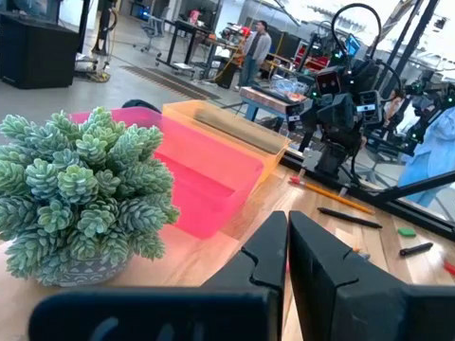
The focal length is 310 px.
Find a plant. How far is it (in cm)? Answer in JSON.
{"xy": [75, 199], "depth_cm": 19.4}
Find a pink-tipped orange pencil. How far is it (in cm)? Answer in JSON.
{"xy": [296, 180], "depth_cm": 68.5}
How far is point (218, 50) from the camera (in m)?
5.072
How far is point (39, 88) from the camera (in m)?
2.956
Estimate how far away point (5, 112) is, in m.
2.336
